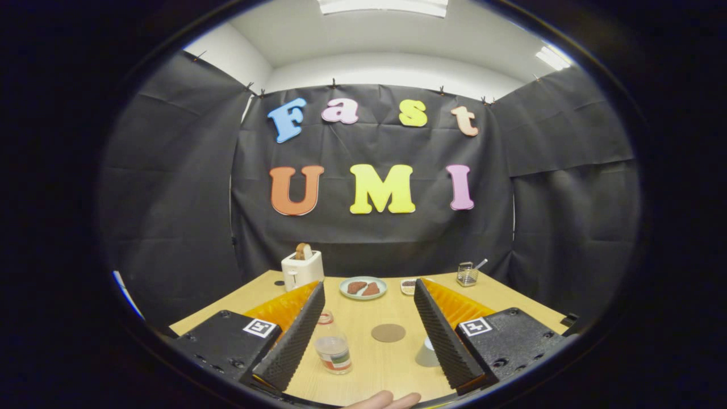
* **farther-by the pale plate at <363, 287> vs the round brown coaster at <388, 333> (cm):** 31
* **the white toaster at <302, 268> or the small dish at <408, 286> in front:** white toaster
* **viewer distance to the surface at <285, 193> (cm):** 95
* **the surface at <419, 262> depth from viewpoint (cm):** 95
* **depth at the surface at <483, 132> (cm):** 103
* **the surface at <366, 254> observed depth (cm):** 93
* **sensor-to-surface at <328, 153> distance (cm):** 99
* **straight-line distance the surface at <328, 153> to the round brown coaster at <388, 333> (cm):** 100
